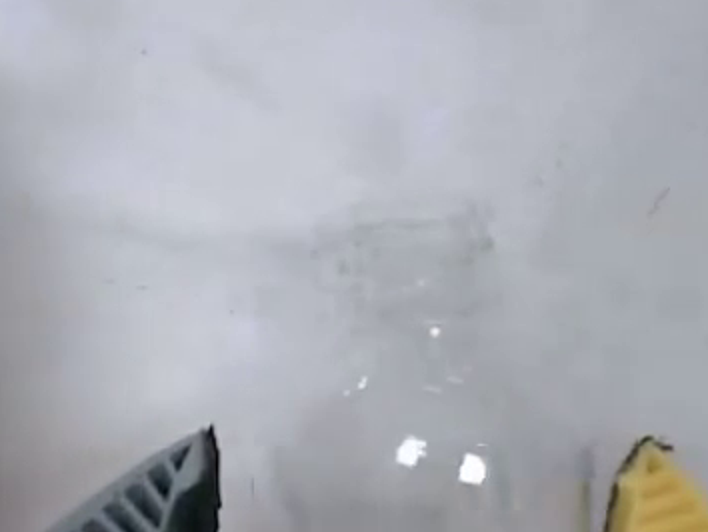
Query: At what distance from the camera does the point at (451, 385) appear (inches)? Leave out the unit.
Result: 5.6
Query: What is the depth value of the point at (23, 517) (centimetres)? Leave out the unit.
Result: 14.9
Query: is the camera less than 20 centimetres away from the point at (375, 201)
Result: Yes.
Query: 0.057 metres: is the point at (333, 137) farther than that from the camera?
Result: Yes.
